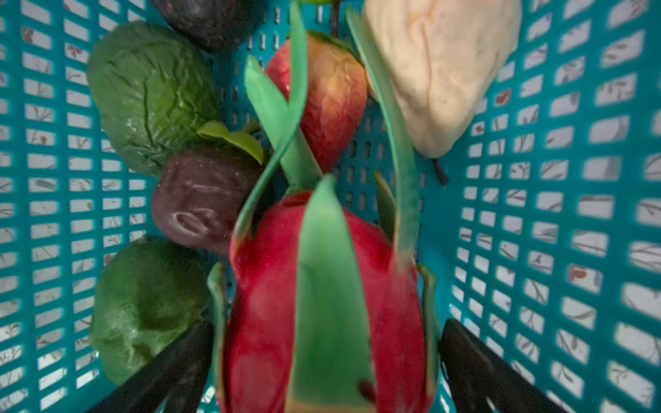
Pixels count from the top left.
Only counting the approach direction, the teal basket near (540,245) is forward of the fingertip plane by 0.7 centimeters.
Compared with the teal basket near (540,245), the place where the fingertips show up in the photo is lower.
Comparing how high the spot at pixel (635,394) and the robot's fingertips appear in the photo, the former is lower.
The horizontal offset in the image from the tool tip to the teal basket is 8.0 centimeters to the right.
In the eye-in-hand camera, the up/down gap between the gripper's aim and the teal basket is 3.5 centimeters up.
